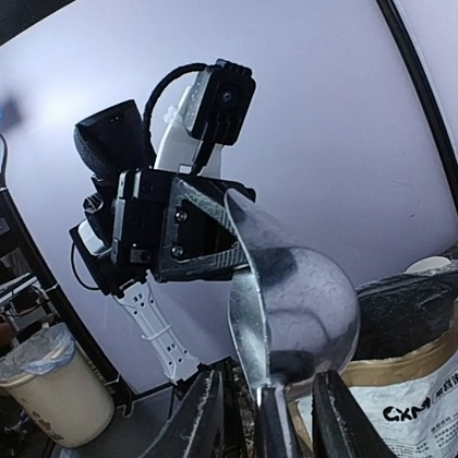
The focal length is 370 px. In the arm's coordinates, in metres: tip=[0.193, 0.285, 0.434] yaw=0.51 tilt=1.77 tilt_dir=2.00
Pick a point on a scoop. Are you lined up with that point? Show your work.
Scoop: at (293, 305)
Going straight down, the gripper lands at: (273, 394)
Offset right in the picture ≈ 0.014 m
Offset up in the picture ≈ 0.019 m
Picture right, in the arm's axes = (cos(yaw), sin(yaw)) = (cos(0.51), sin(0.51)) = (0.873, 0.488)
Picture up, in the arm's axes = (-sin(yaw), cos(yaw)) = (-0.488, 0.873)
Move = offset right * picture right + offset up * picture up = 0.014 * (0.873, 0.488) + 0.019 * (-0.488, 0.873) = (0.003, 0.023) m
Goal = tip + move = (0.193, 0.285) + (0.003, 0.023) = (0.196, 0.308) m
Distance to move = sqrt(0.003^2 + 0.023^2) = 0.023 m
Lined up (within 0.02 m)? 0.023 >= 0.02, so no
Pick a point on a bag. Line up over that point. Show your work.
Bag: at (452, 371)
Going straight down, the gripper lands at: (273, 394)
Offset right in the picture ≈ 0.085 m
Offset up in the picture ≈ 0.130 m
Picture right, in the arm's axes = (cos(yaw), sin(yaw)) = (cos(0.51), sin(0.51)) = (0.873, 0.488)
Picture up, in the arm's axes = (-sin(yaw), cos(yaw)) = (-0.488, 0.873)
Move = offset right * picture right + offset up * picture up = 0.085 * (0.873, 0.488) + 0.130 * (-0.488, 0.873) = (0.011, 0.155) m
Goal = tip + move = (0.193, 0.285) + (0.011, 0.155) = (0.204, 0.440) m
Distance to move = sqrt(0.011^2 + 0.155^2) = 0.155 m
Lined up before the move (within 0.02 m)? 0.155 >= 0.02, so no
